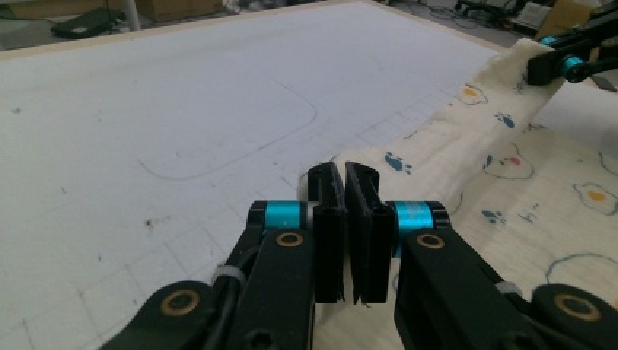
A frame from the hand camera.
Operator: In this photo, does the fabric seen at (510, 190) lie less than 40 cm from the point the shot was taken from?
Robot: Yep.
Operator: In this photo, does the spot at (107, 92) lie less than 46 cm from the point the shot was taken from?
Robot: Yep.
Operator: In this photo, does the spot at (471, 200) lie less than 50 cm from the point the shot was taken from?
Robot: Yep.
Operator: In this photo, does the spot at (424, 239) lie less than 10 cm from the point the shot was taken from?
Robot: Yep.
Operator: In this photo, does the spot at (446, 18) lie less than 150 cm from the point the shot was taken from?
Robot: Nope.
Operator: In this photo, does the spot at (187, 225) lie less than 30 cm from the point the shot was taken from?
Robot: Yep.
